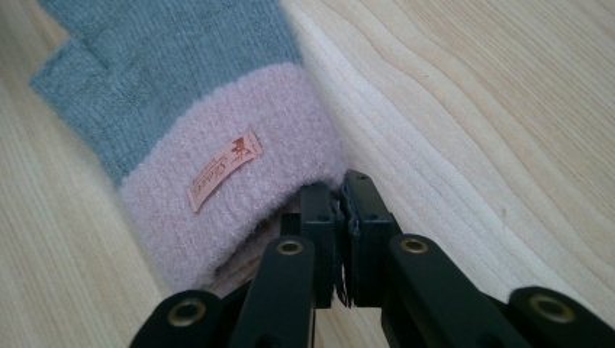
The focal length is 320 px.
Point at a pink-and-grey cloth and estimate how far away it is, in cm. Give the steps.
Location: (171, 76)
Edges: (105, 166), (294, 37)
Apparent span = √((294 − 105)² + (166 − 37)²) = 229 px
Actual span ≈ 9.6 cm
Distance from the camera = focal length × actual span ÷ apparent span = 320 × 9.6 ÷ 229 = 13.4 cm
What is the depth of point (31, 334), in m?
0.131
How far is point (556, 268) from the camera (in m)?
0.137
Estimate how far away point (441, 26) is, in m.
0.171
